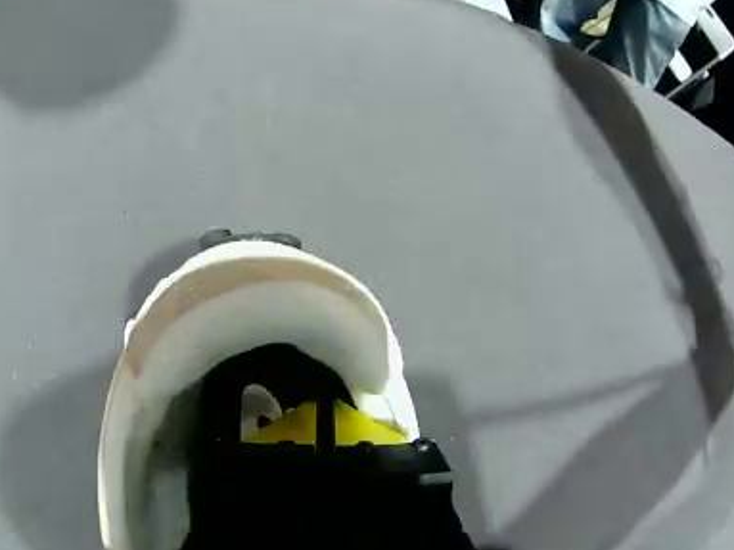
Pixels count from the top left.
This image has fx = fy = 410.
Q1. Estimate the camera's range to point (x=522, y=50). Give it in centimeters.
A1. 27.7 cm

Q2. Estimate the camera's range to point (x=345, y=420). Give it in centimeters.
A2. 10.1 cm

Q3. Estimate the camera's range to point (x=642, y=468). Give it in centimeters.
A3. 22.5 cm

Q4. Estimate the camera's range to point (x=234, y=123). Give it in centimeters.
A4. 18.8 cm

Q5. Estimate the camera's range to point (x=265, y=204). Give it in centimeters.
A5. 18.4 cm

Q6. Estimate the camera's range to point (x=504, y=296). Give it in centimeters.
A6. 21.4 cm

